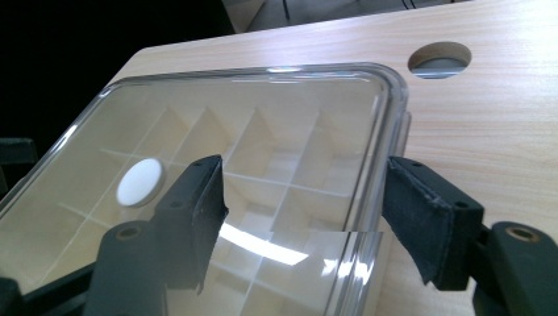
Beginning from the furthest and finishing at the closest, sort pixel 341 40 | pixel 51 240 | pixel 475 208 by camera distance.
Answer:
pixel 341 40
pixel 51 240
pixel 475 208

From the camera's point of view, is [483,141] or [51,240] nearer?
[483,141]

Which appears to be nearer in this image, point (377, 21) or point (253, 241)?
point (253, 241)

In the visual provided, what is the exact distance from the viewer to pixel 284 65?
342mm

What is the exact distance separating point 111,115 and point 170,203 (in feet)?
0.90

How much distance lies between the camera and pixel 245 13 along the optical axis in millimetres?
1840

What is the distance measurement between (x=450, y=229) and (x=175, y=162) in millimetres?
211

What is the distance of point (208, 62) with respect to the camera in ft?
1.39

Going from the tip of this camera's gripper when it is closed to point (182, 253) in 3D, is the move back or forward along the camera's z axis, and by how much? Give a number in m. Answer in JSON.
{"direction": "back", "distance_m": 0.040}

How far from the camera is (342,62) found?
303 millimetres

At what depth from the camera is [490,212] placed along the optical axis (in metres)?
0.17

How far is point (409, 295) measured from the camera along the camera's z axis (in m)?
0.16

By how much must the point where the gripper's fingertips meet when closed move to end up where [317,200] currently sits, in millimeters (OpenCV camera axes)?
(16, 20, 65)

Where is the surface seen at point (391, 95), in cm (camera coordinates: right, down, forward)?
(6.0, -3.3, 15.1)

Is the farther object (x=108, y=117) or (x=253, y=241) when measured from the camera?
(x=108, y=117)

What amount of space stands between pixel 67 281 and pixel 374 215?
92 mm

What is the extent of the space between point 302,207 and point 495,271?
0.14 metres

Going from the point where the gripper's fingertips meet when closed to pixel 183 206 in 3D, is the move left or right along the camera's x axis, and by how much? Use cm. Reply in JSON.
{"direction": "left", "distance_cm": 3.2}

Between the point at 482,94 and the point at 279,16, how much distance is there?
5.855 ft

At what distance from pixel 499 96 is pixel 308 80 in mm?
146

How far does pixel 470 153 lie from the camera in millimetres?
195

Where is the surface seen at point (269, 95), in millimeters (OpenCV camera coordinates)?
(-7, -47, 215)

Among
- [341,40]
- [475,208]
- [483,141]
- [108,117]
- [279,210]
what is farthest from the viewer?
[341,40]

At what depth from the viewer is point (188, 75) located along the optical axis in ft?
0.82

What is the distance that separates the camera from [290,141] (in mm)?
248

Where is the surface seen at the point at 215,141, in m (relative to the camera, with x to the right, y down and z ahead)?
(-0.060, -0.015, 0.272)

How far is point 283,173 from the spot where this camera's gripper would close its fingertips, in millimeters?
135
